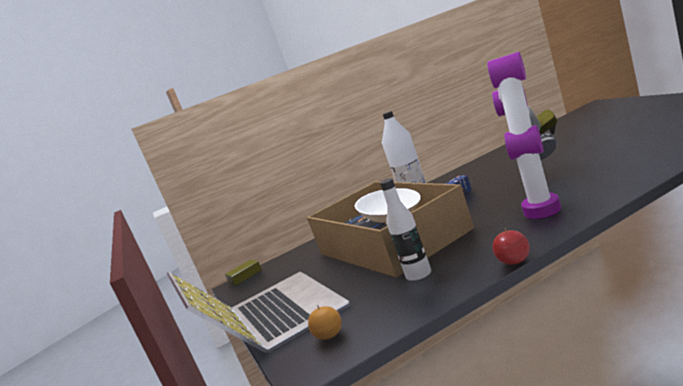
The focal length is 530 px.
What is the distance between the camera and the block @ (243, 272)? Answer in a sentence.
The block @ (243, 272) sits about 156 cm away.

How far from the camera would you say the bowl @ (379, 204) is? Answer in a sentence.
It's about 144 cm away.

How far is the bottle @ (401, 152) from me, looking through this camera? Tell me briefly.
Approximately 155 cm.

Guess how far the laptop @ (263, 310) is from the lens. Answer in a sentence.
I'd estimate 128 cm.

